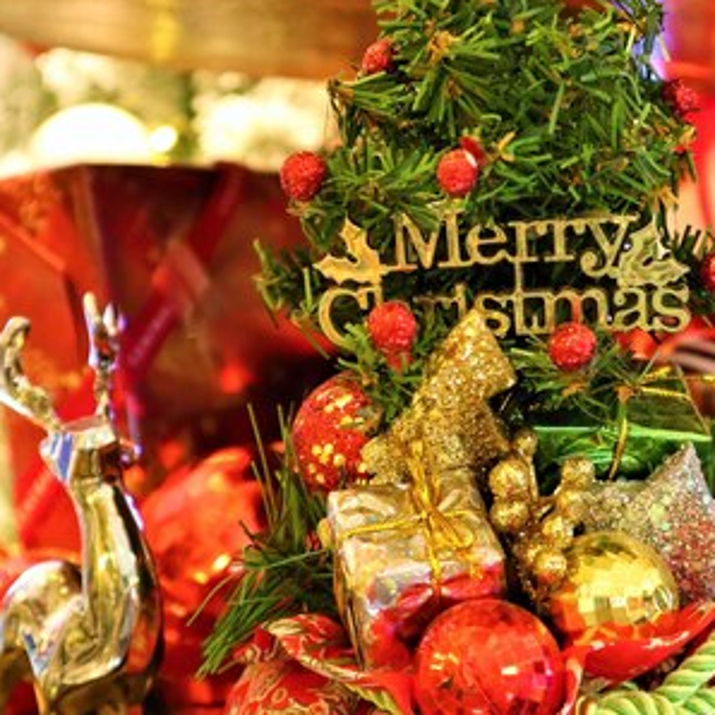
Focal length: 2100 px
1. What would you say the width of the gold glitter bauble at <610, 584> is?
(A) 3.6 cm (B) 1.8 cm
A
2. How far back from the lens is the gold glitter bauble at <610, 584>?
(A) 60.0 cm (B) 28.2 cm
A
3. Estimate the true distance between the wrapped gift package at <157, 301> and the gold glitter star ornament at <685, 524>.
(A) 49.4 cm (B) 22.4 cm (C) 33.3 cm
C
4. camera to the wrapped gift package at <157, 301> distance pls
(A) 148.4 cm (B) 89.3 cm (C) 53.7 cm
B
